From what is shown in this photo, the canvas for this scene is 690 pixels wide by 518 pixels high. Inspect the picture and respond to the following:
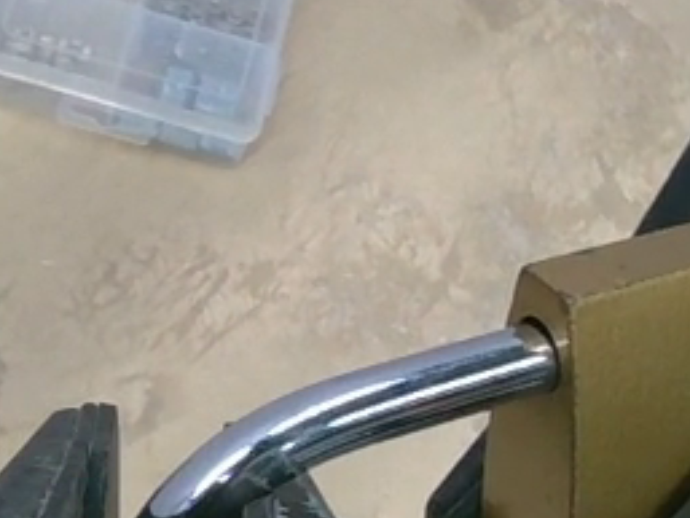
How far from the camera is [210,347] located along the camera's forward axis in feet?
1.655

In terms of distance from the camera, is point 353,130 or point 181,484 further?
point 353,130

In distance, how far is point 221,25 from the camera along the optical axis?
1.759 ft

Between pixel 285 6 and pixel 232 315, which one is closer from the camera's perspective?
pixel 232 315

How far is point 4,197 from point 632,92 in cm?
33.4

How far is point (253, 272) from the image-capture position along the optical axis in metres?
0.526

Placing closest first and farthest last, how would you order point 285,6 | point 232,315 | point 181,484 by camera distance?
point 181,484 → point 232,315 → point 285,6

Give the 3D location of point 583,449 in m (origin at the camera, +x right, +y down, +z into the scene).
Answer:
(0.025, 0.020, 0.127)

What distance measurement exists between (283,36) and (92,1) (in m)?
0.090

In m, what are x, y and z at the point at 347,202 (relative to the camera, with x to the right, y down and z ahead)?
(0.000, -0.027, 0.555)

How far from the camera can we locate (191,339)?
50.4 centimetres

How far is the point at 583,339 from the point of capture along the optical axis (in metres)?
0.123

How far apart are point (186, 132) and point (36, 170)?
0.233ft

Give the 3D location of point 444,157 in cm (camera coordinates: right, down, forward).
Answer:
(4.7, -5.1, 58.1)

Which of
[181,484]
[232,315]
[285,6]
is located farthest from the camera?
[285,6]

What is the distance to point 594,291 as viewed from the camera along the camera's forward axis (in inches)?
4.84

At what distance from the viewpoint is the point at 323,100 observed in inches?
22.72

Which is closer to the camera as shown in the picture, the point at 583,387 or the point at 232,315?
the point at 583,387

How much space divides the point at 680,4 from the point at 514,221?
18.9 centimetres

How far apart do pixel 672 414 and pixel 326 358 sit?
39.0cm

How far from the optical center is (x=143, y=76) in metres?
0.515

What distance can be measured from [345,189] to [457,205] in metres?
0.057

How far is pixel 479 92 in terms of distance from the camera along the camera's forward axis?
1.986 ft
